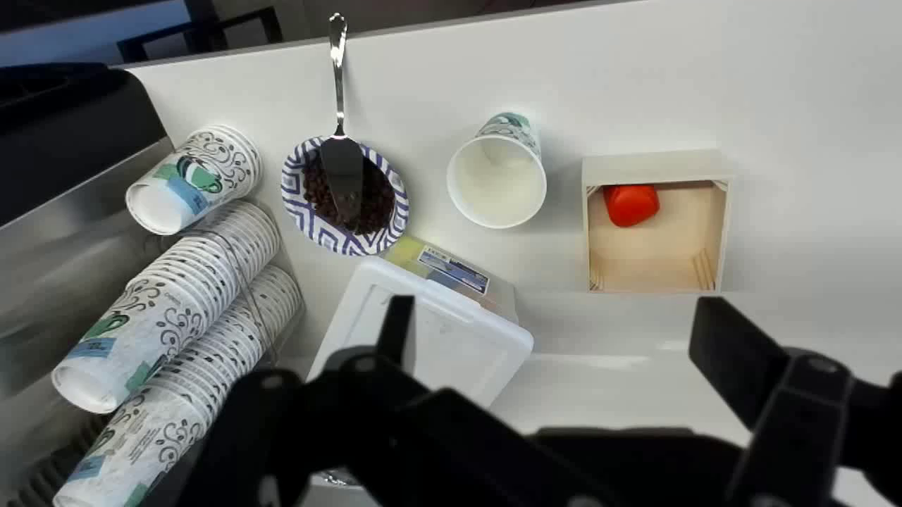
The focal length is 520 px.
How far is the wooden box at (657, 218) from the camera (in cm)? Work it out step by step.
True size ≈ 15.0 cm
Opposite edges: (656, 153), (659, 292)
Size in pixels = √((659 - 656)² + (292 - 153)²) = 139 px
Depth = focal length × true size / size in pixels = 520 × 15.0 / 139 = 56.1 cm
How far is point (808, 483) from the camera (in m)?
0.073
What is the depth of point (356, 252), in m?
0.633
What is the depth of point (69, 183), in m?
0.514
